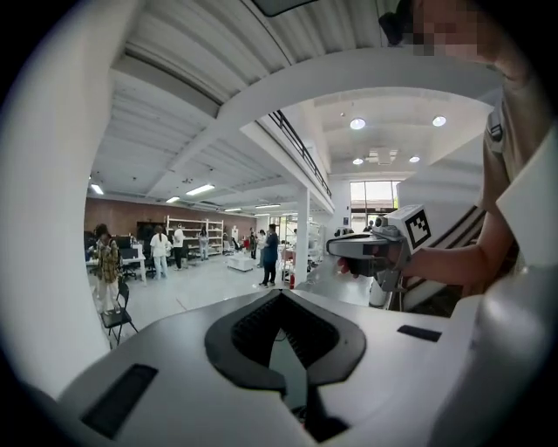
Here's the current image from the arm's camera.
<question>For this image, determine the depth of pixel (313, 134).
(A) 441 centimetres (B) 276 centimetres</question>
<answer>(A)</answer>
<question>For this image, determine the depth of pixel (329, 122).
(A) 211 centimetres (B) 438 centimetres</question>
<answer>(B)</answer>
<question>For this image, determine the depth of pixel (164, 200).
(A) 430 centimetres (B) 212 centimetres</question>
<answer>(A)</answer>
